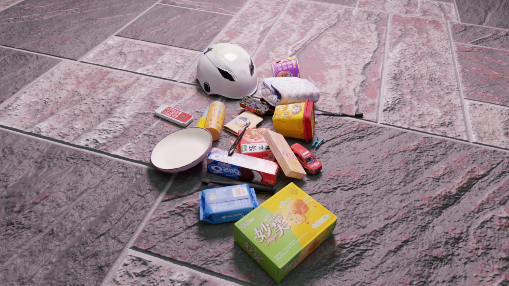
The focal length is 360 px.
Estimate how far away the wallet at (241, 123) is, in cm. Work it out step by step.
Edge pixels: (223, 126), (262, 118)
Real span ≈ 13.4 cm
Span in the image = √((262 - 223)² + (126 - 118)²) = 40 px
Distance from the camera = focal length · real span / span in the image = 360 · 13.4 / 40 = 120.6 cm
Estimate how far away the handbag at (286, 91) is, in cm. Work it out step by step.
Edge pixels: (259, 92), (319, 90)
Real span ≈ 21.1 cm
Span in the image = √((319 - 259)² + (92 - 90)²) = 60 px
Distance from the camera = focal length · real span / span in the image = 360 · 21.1 / 60 = 126.6 cm
